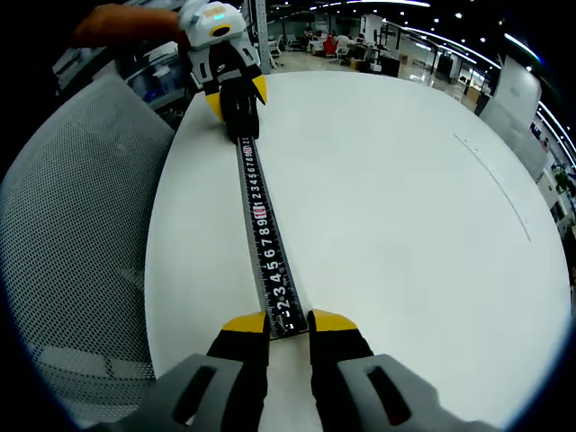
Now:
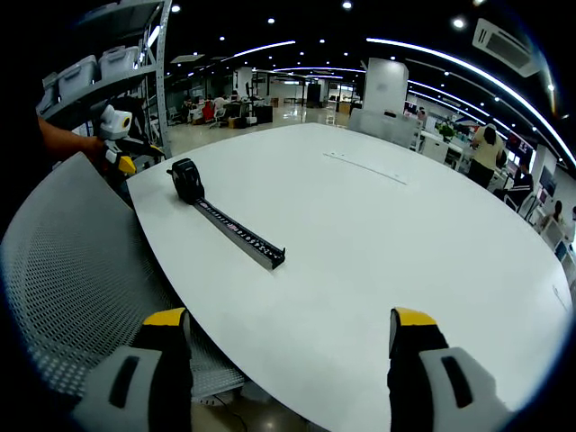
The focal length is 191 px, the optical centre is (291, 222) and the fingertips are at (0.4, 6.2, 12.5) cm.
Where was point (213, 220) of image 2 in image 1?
[243, 182]
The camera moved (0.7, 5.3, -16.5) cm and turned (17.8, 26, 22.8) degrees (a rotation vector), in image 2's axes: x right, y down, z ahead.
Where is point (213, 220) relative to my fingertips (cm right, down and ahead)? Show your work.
In image 1: (243, 182)
Lens distortion: small
Corrected for the turn = (243, 182) rotated by (-17.8, -26, -22.8) degrees = (129, 287)
Parallax in x = 129 − 213 = -84 px
Pixels from centre = 129 − 291 = -162 px
Depth = (focal length × move right − pixels from centre × move ahead) / parallax = (191 × 0.7 − (-162) × (-16.5)) / (-84) = (133.7 − 2673) / (-84) = -2539.3 / (-84) = 30.2 cm
Right of the camera ≈ -13.1 cm
Down from the camera ≈ -0.4 cm
From the fingertips = (right, down, depth) − fingertips = (-13.1, -0.4, 30.2) − (0.4, 6.2, 12.5) = (-13.5, -6.6, 17.7) cm
Between the fingers? no
